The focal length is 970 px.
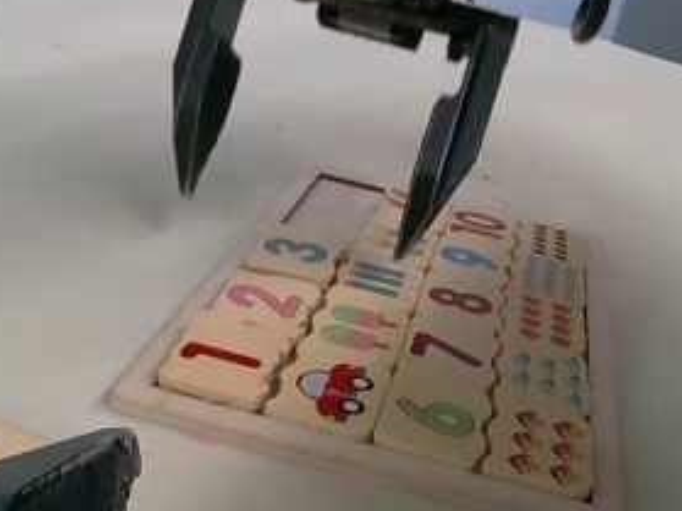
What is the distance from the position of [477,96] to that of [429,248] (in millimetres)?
57

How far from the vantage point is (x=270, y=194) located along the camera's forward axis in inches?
14.55

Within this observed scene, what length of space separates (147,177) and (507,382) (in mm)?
163

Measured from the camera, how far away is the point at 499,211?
41.4cm

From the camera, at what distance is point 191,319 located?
0.268m

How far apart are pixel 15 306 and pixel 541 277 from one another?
17.7 centimetres

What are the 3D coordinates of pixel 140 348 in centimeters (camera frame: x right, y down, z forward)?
(-5.3, 2.5, 25.4)

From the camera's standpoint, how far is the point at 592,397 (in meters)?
0.277

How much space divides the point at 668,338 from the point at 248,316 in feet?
0.493

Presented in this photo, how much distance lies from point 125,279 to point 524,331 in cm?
12.2

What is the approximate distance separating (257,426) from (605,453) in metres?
0.094

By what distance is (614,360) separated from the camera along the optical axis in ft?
1.002

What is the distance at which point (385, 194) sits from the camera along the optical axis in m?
0.391

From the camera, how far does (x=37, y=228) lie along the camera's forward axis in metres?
0.306

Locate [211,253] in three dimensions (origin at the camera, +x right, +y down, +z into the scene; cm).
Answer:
(-4.2, 0.0, 31.6)

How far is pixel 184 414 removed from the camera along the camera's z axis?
229mm

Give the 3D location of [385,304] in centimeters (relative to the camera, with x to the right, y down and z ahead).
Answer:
(1.3, 1.5, 29.9)

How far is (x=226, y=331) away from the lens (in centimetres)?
26.1
